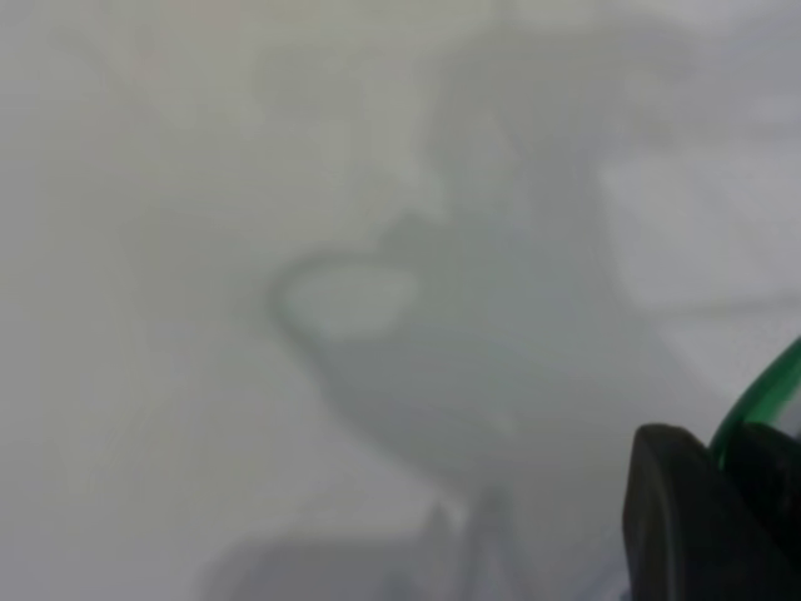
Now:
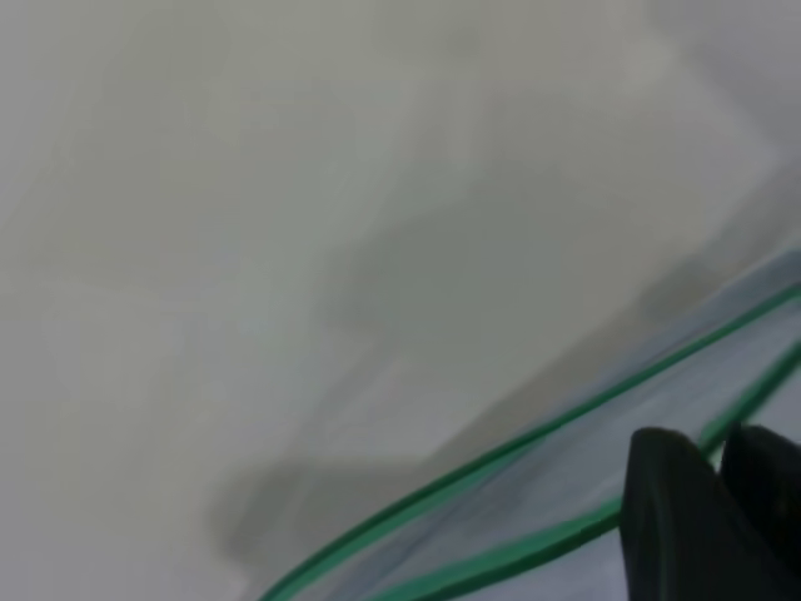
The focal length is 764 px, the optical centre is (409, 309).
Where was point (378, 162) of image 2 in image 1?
[55, 545]
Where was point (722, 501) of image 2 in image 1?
on the gripper
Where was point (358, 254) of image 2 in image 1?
out of view
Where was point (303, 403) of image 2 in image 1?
out of view
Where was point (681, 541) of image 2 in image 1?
on the gripper
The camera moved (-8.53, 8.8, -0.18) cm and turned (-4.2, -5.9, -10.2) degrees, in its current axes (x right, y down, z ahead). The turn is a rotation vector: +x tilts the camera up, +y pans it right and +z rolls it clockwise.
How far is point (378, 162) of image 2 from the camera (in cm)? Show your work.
Same point in image 1: (55, 545)
Lens distortion: small
With the camera's turn undone = (55, 545) rotated by (4.2, 5.9, 10.2) degrees = (122, 421)
Parallax in y = 421 - 162 = 259 px
Pixels from centre = 421 - 309 = 112 px
Depth = (focal length × move down - pixels from centre × move ahead) / parallax = (764 × 8.8 - 112 × (-0.18)) / 259 = (6723.2 - (-20.16)) / 259 = 6743.36 / 259 = 26.0 cm
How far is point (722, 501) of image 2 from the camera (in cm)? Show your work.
Same point in image 1: it moves with the camera, so can't triangulate
Depth by eye ≈ 10.1 cm
